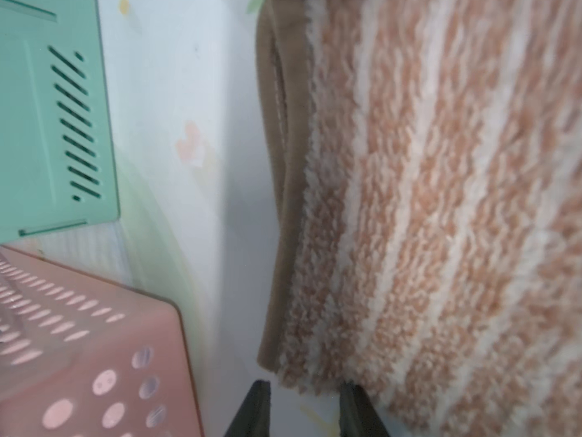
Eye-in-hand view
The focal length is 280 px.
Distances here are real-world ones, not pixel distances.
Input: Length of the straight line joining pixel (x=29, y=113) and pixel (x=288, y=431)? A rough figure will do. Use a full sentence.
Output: Measured point to point, pixel (x=29, y=113) and pixel (x=288, y=431) are 16 centimetres apart.
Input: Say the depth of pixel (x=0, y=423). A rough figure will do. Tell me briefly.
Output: Pixel (x=0, y=423) has a depth from the camera of 9 centimetres.
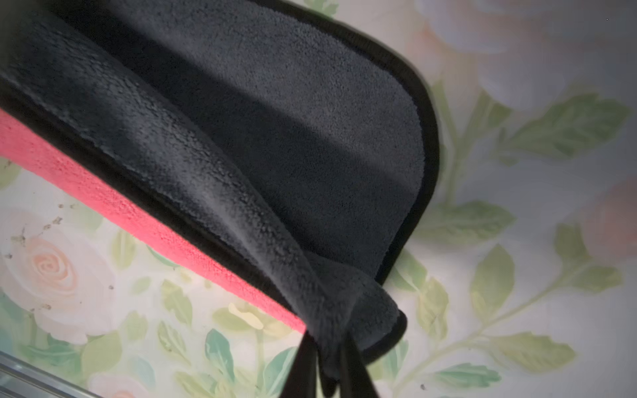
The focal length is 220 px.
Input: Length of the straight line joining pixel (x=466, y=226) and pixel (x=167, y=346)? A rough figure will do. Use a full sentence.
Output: Measured point to point, pixel (x=466, y=226) and pixel (x=167, y=346) are 25 centimetres apart.
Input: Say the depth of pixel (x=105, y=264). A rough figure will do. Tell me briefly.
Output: Pixel (x=105, y=264) has a depth from the camera of 18 centimetres.
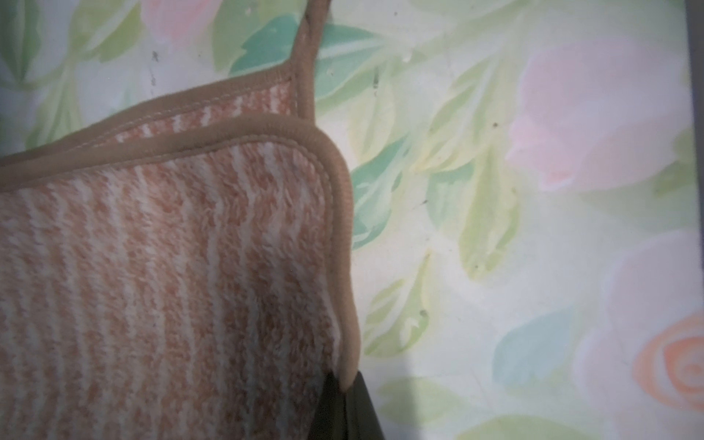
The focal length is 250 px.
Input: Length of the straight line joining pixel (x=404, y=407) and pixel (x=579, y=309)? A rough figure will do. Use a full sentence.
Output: Measured point to point, pixel (x=404, y=407) and pixel (x=579, y=309) are 7 centimetres apart.
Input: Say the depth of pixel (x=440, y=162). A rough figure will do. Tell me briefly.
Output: Pixel (x=440, y=162) has a depth from the camera of 8 centimetres.
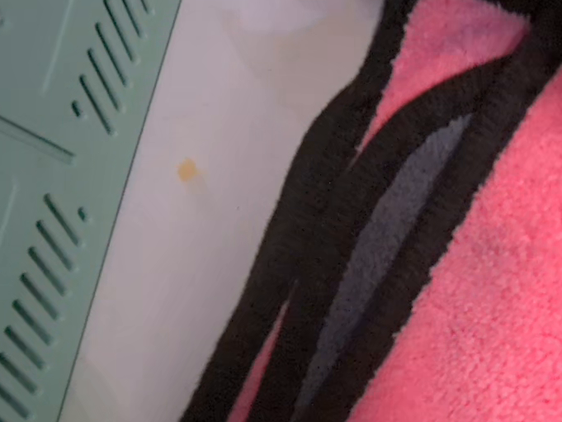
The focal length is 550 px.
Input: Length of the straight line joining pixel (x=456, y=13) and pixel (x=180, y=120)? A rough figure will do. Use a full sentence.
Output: Measured point to point, pixel (x=456, y=13) and pixel (x=180, y=120) are 8 centimetres apart.
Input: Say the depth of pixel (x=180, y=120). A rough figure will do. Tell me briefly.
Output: Pixel (x=180, y=120) has a depth from the camera of 17 centimetres.
